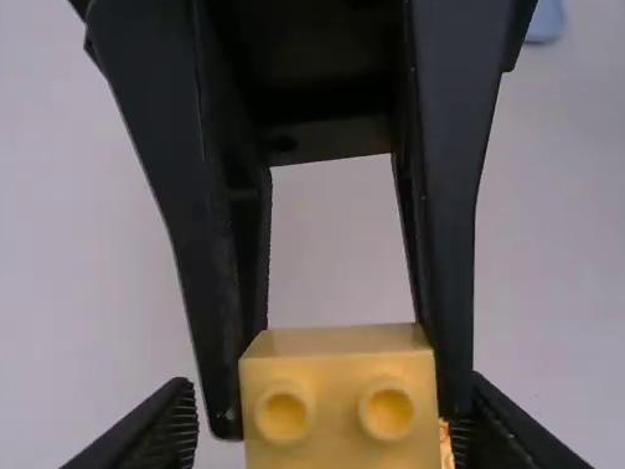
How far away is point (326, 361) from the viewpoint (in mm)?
77

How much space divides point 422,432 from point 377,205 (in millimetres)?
288

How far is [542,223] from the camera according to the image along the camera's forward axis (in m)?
0.355

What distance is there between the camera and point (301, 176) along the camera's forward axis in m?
0.367

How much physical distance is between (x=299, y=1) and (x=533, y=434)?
3.34 inches

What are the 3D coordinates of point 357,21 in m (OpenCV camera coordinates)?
(0.009, -0.044, 0.099)

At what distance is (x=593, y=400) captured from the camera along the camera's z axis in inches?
11.58

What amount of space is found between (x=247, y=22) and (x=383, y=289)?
24.8cm

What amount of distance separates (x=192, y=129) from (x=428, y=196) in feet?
0.132

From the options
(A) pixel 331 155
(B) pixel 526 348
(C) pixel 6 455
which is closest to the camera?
(A) pixel 331 155

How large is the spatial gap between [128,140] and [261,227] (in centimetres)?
29.9

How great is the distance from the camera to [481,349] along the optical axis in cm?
30.7

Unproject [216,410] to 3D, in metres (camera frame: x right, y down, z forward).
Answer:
(-0.015, 0.028, 0.079)

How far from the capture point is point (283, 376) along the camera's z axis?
0.077 m

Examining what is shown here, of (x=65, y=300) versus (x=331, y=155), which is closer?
(x=331, y=155)

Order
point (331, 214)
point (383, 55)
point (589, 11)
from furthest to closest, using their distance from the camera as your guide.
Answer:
1. point (589, 11)
2. point (331, 214)
3. point (383, 55)

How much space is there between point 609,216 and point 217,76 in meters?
0.363

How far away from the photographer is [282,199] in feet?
1.166

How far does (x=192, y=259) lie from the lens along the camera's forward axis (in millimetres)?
80

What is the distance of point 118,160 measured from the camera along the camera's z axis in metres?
0.367

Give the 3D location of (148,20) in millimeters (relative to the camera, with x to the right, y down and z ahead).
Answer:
(-29, -37, 83)

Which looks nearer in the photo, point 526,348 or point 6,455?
point 6,455

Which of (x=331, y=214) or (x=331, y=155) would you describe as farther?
(x=331, y=214)
